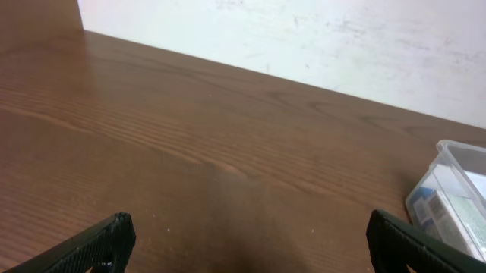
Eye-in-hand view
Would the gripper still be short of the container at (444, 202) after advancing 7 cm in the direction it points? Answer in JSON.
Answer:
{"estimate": true}
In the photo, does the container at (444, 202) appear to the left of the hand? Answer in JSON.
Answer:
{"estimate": false}
